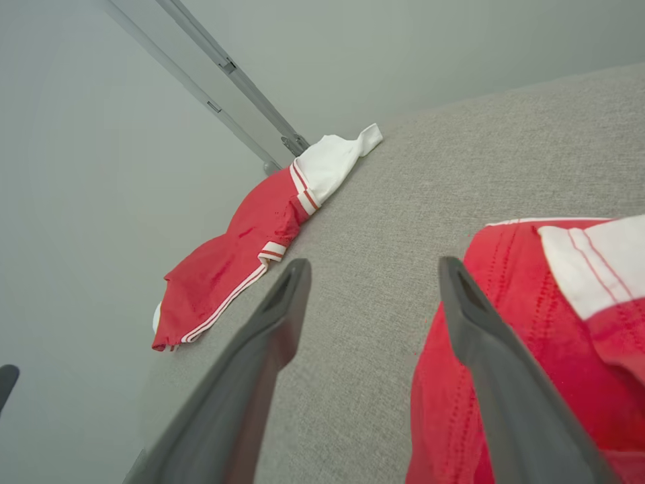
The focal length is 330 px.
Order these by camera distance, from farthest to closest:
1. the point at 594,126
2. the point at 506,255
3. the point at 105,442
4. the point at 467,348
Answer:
1. the point at 105,442
2. the point at 594,126
3. the point at 506,255
4. the point at 467,348

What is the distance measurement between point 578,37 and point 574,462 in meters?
0.587

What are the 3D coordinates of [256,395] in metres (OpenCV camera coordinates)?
(-0.013, 0.031, 0.069)

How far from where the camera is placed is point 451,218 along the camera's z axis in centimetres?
22.8

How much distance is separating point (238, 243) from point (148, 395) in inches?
8.30

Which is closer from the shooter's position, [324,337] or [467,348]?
[467,348]

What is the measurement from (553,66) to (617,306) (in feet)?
1.782

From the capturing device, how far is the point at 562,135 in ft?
0.686

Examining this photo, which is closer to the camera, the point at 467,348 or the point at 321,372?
the point at 467,348

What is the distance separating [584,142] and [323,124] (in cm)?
75.6

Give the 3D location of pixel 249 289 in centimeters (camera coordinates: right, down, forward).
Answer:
(-7.7, 5.1, 36.9)

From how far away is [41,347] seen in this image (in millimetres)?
713

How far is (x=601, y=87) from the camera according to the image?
8.52 inches

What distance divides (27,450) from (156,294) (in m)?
0.387

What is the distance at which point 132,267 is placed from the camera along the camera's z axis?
2.613 ft

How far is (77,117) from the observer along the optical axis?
71.5 cm

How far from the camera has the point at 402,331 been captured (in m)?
0.203

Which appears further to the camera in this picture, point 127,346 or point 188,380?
point 127,346

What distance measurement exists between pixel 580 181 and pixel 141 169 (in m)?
0.837

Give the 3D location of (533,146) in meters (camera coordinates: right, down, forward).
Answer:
(0.151, -0.069, 0.219)

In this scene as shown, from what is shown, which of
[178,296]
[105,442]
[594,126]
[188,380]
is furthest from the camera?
[105,442]

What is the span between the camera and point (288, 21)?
67.0 cm

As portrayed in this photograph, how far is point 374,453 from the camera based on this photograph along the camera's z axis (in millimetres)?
175
